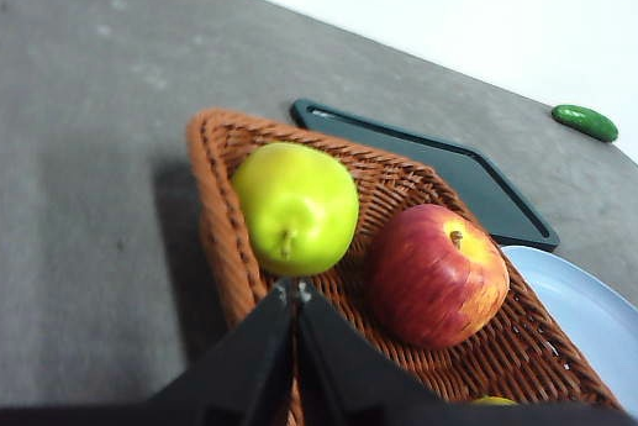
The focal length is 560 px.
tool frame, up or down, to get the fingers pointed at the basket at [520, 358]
down
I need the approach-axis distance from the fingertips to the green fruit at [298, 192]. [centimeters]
13.2
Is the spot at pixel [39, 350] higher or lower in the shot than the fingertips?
Lower.
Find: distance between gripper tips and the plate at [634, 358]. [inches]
17.6
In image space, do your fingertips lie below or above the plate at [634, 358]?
Above.
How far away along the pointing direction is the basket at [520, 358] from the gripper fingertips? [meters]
0.139
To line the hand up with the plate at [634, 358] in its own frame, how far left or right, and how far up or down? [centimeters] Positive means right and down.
[27.9, 22.4]
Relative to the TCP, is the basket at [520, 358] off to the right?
Yes.
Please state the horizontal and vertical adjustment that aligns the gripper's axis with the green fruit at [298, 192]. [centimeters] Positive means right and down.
[0.2, 2.5]
